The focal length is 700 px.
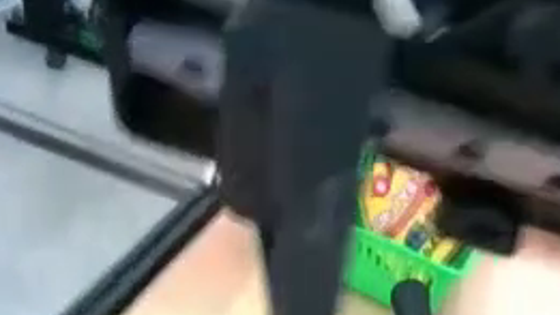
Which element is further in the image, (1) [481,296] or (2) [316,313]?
(1) [481,296]

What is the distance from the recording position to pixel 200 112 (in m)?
0.17

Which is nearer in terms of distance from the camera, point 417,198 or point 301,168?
point 301,168

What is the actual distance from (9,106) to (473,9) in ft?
7.30

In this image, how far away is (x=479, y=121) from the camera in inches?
5.71

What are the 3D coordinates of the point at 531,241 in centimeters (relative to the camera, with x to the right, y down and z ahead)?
(20.4, 6.7, 54.3)

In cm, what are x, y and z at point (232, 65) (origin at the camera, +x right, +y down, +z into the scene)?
(-0.8, -1.7, 13.3)

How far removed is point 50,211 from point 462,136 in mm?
1770

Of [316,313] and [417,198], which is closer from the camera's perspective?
[316,313]

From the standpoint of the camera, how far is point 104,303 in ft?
1.37

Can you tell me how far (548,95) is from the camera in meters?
0.14

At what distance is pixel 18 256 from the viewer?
164.8 cm

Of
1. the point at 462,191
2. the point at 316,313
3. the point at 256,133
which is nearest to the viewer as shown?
the point at 316,313

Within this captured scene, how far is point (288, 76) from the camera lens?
0.415 feet

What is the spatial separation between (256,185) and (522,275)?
414 millimetres

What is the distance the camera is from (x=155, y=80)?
0.529 ft

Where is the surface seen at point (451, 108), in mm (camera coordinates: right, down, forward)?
(36, -10, 146)

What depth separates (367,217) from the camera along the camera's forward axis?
1.634 ft

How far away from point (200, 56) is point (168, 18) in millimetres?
10

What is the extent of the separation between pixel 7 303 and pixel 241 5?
5.033ft

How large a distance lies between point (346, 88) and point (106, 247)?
1659 millimetres

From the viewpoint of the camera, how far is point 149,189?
1.95 metres

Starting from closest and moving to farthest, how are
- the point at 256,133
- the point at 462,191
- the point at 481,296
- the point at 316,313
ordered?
the point at 316,313 < the point at 256,133 < the point at 462,191 < the point at 481,296
